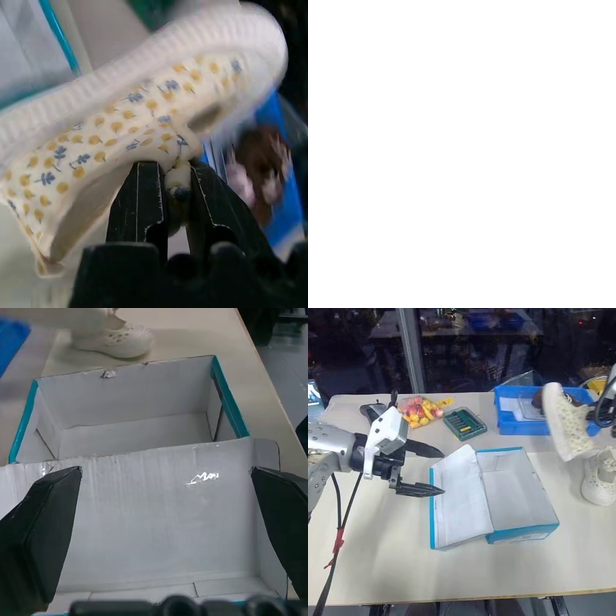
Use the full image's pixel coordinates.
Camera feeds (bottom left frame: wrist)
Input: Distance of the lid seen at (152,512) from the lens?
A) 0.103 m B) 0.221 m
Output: B
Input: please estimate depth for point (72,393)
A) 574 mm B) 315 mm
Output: B
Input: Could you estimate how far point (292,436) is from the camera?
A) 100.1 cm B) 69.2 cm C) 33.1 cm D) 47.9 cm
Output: C
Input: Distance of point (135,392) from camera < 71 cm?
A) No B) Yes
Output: B
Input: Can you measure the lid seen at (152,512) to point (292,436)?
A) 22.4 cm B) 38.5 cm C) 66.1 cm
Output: A
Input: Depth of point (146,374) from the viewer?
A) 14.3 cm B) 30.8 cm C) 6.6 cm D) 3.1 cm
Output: B
